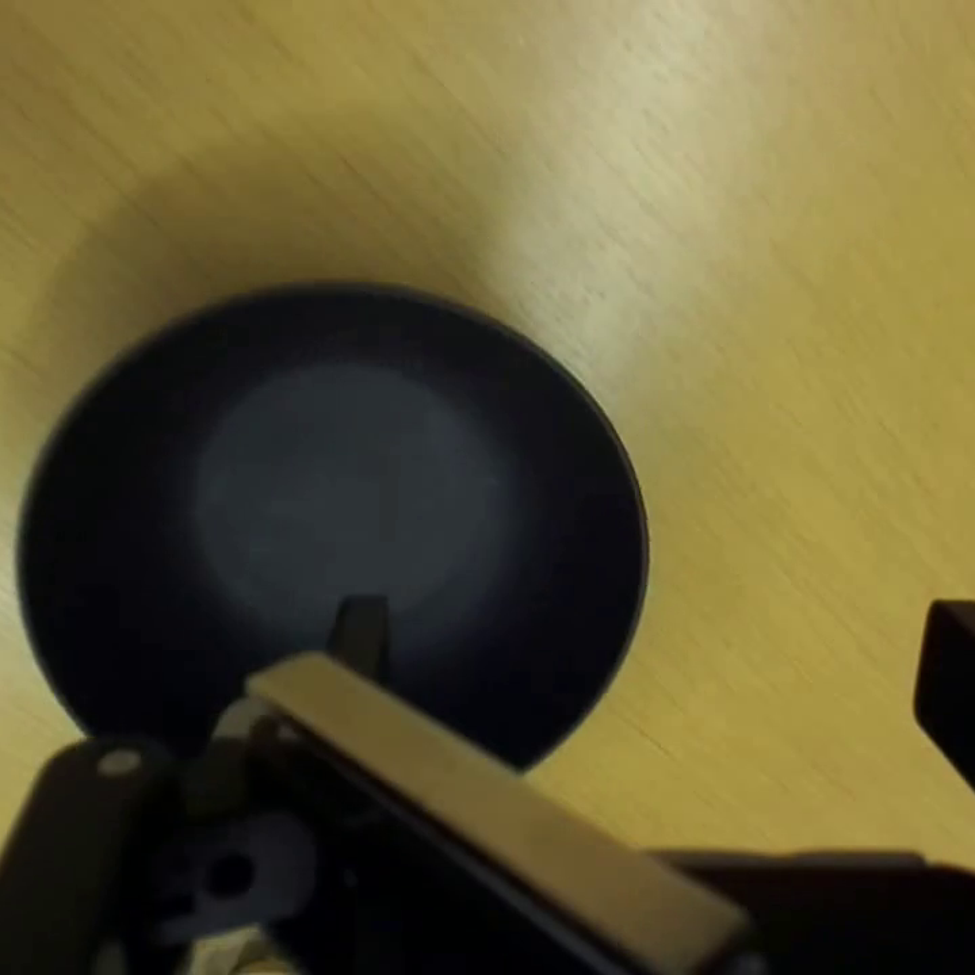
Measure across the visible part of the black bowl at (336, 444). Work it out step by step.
Actual span ≈ 17.2 cm
Opposite edges: (25, 508), (644, 535)
Span in pixels = √((644 - 25)² + (535 - 508)²) = 620 px
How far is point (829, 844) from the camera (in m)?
0.425
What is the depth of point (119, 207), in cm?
28.6
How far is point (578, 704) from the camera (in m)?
0.305
